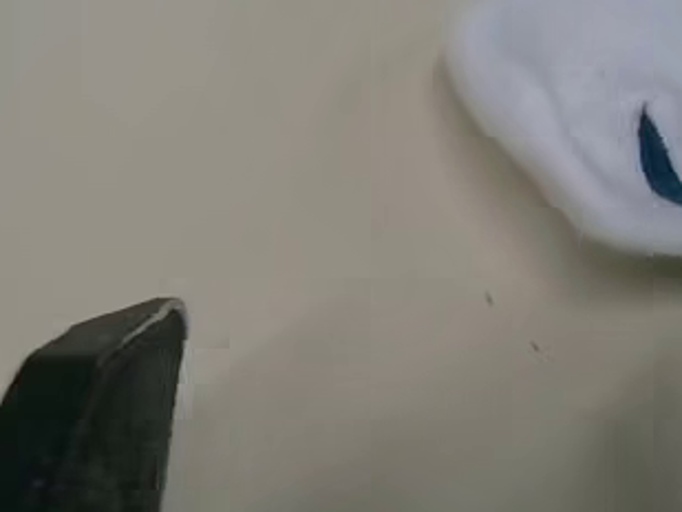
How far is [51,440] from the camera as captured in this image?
0.07m

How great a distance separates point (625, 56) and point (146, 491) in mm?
129

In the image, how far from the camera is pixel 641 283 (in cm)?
14.3

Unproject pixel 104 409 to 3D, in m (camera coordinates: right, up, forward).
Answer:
(-0.020, -0.013, 0.074)

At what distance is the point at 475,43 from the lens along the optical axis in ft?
0.59

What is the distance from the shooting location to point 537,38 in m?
0.18

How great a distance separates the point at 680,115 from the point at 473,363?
0.06 meters

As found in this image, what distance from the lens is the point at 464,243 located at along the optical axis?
15.4 centimetres

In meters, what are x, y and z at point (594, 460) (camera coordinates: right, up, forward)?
(0.037, -0.029, 0.126)

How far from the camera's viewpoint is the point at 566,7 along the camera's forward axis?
18.1 cm

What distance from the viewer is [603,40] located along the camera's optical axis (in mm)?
174

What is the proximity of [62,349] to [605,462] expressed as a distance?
80 mm

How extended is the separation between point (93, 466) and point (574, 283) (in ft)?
0.31

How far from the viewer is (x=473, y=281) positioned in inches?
5.88

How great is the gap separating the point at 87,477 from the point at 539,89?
0.13m

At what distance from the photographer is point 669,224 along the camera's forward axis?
0.479 feet

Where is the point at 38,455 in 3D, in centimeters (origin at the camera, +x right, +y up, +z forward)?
(-2.2, -1.5, 6.7)

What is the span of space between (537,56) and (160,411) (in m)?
0.11
